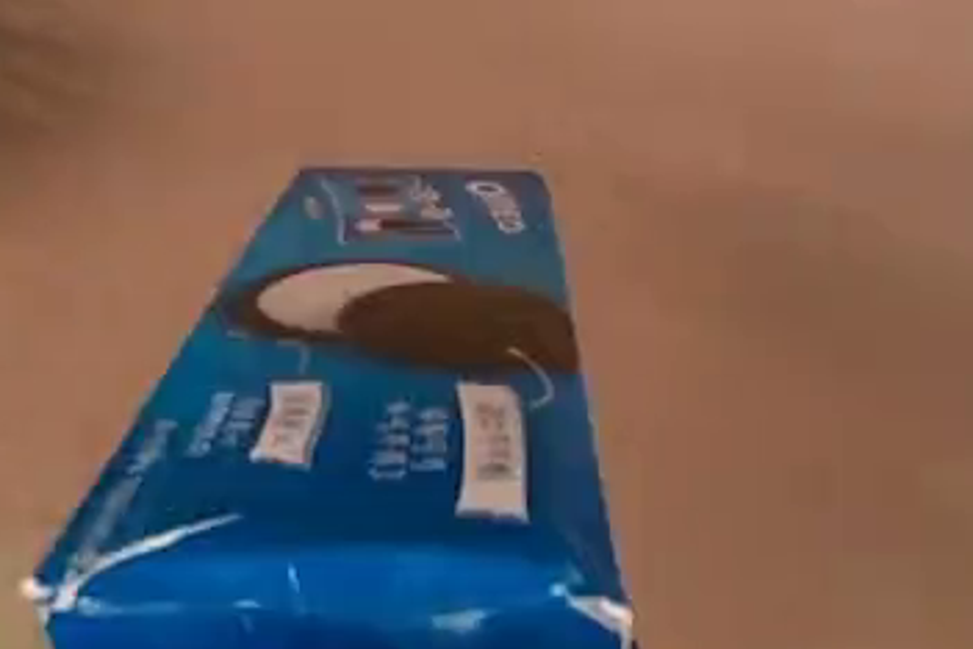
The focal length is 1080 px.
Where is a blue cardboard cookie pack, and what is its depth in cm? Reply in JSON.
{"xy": [331, 594], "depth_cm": 9.5}
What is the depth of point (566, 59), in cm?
51.9
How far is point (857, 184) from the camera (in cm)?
54.9
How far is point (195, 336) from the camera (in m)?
0.144
